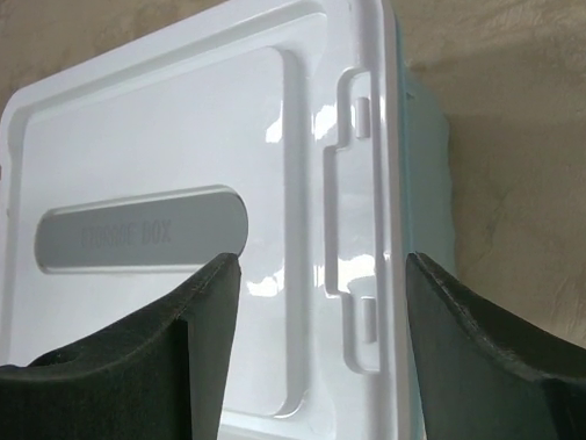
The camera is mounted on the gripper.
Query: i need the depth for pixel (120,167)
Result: 26.9 centimeters
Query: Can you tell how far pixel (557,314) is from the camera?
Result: 28.1 centimeters
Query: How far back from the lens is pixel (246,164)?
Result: 21.7 centimeters
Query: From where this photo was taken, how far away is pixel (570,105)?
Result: 28.2 centimeters
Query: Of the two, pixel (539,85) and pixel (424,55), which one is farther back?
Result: pixel (424,55)
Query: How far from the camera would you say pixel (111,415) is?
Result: 6.3 centimeters
